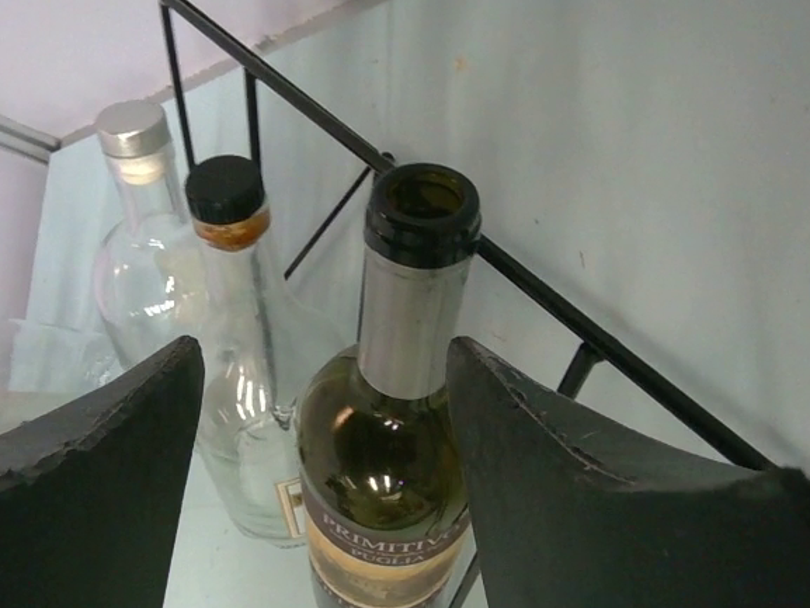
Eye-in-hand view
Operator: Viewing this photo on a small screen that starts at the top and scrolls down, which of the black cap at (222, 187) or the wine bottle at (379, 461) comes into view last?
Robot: The wine bottle
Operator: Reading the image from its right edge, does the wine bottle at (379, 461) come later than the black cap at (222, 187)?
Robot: No
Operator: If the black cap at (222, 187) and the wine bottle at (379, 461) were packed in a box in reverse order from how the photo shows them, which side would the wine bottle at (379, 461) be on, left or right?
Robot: Left
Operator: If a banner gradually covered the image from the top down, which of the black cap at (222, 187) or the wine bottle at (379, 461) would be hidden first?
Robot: The black cap
